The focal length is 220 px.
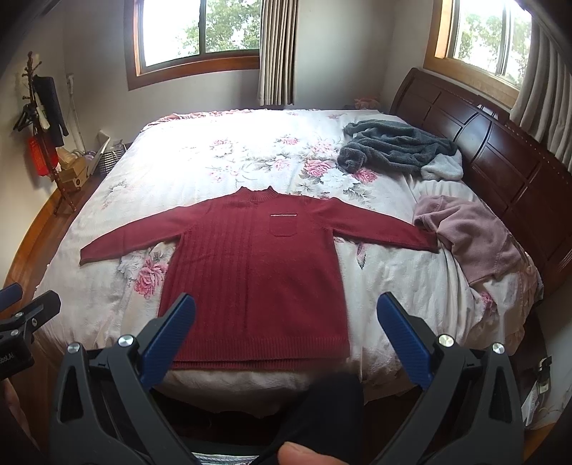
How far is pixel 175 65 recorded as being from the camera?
1454mm

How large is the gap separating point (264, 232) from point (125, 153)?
1.150 metres

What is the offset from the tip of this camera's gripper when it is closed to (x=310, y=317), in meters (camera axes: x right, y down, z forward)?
(0.045, 0.144, 0.323)

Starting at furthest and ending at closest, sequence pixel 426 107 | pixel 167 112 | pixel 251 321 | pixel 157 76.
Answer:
pixel 167 112, pixel 157 76, pixel 426 107, pixel 251 321

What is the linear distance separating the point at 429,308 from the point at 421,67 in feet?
5.851

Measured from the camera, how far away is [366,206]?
729 mm

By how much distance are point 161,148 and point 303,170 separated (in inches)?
34.36

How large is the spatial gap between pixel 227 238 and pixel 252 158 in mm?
528

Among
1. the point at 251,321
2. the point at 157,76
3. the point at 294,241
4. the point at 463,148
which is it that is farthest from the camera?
the point at 157,76

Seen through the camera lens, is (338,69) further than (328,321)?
Yes

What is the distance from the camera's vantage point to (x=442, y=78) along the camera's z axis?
0.926 m

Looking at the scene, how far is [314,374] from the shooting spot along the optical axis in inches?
14.58

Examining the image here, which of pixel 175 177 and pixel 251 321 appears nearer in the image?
pixel 251 321

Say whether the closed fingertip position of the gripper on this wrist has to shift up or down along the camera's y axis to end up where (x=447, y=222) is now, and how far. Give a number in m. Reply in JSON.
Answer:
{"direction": "up", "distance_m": 0.076}

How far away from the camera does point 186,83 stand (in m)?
1.600

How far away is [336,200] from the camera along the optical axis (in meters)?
0.718

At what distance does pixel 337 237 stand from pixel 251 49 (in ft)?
6.586

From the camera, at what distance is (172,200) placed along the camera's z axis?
2.427ft

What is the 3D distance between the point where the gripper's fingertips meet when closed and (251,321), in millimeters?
353

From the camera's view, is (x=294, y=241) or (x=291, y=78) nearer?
(x=294, y=241)

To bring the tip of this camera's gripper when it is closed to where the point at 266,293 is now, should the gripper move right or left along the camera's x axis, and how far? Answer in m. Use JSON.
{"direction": "left", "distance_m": 0.052}

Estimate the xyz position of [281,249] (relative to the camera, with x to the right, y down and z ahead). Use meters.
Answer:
(-0.020, 0.039, 0.578)

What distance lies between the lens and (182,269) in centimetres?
50.7

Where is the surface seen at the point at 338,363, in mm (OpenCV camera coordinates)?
(101, 263, 382)

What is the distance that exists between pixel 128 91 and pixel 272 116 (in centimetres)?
171.2

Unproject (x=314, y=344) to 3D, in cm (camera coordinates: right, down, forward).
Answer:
(5.2, 22.6, 40.6)

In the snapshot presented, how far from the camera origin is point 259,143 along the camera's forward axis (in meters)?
1.079
